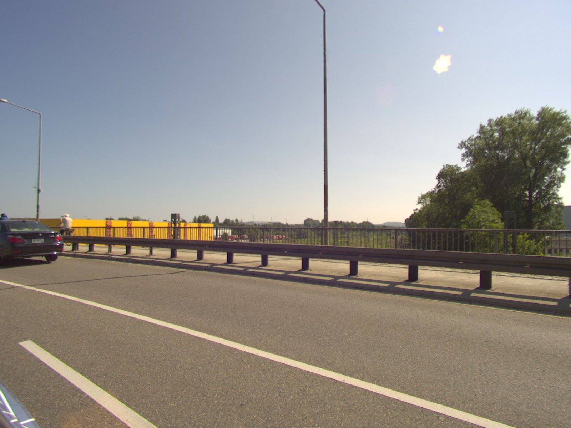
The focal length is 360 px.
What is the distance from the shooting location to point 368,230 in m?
10.7

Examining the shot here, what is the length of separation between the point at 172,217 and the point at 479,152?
258ft

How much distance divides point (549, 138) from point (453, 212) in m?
25.7

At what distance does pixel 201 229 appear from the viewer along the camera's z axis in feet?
49.4

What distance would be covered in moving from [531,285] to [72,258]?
12.4 metres

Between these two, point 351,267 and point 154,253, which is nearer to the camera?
point 351,267

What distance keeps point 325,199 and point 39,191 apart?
68.8 ft

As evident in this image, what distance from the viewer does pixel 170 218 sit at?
830 inches

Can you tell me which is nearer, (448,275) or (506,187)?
(448,275)

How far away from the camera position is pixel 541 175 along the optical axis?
7858 cm

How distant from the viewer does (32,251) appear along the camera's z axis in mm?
10134

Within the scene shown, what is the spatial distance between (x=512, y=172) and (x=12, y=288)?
8938 cm

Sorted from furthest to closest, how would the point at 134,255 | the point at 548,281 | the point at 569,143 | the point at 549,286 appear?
the point at 569,143 > the point at 134,255 > the point at 548,281 > the point at 549,286

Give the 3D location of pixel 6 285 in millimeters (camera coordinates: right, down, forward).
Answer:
(-6351, 1590, 8037)

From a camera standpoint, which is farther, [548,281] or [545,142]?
[545,142]

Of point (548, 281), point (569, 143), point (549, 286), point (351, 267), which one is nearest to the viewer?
point (549, 286)

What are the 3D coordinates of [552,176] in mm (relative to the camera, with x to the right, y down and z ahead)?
(58632, -8115, 78956)

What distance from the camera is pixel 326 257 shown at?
815cm

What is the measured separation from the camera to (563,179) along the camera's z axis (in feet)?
262

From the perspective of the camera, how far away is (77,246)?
1136cm

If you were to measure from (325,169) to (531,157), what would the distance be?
274 ft

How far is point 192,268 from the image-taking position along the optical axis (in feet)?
33.3

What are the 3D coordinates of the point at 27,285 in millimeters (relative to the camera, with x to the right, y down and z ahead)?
(-5820, 1574, 7950)
